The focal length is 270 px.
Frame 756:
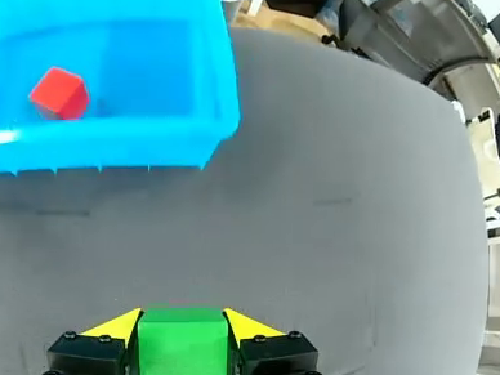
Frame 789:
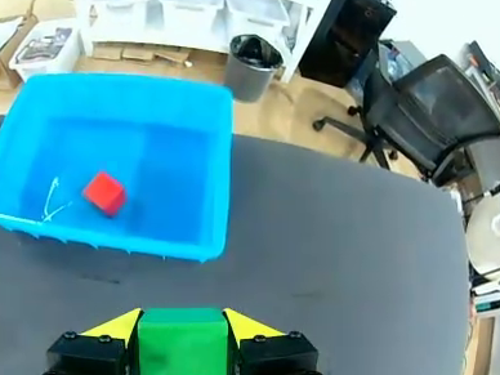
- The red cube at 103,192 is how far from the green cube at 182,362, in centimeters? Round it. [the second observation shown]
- 19 cm.
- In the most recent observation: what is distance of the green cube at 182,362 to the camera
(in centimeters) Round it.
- 8 cm.
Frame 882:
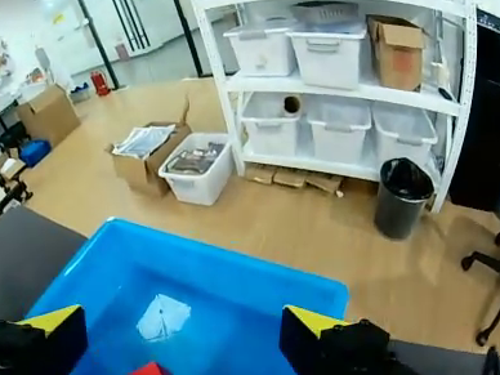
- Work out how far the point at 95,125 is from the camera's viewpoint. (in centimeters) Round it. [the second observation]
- 28 cm.
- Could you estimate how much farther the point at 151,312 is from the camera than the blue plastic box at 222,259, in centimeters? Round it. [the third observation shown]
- 4 cm.
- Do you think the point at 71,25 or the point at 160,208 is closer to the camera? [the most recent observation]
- The point at 160,208.
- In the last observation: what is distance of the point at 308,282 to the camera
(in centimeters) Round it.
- 17 cm.
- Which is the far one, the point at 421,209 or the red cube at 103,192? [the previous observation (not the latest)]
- The point at 421,209.
